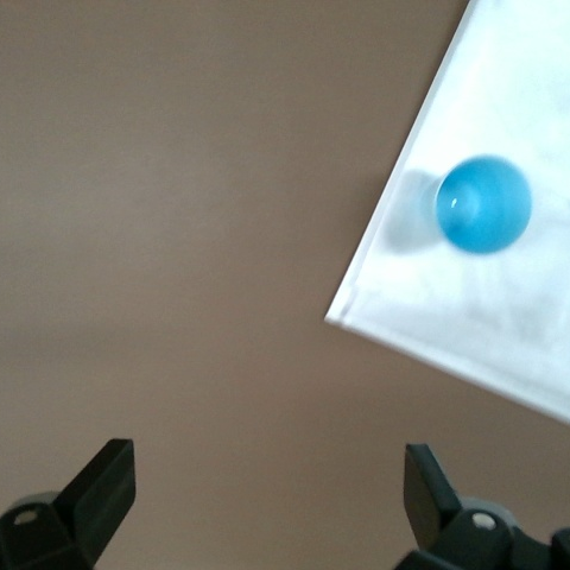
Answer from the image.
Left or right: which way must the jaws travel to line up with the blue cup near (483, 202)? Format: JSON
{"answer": "right"}
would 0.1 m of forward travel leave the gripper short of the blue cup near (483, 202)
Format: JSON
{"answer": true}
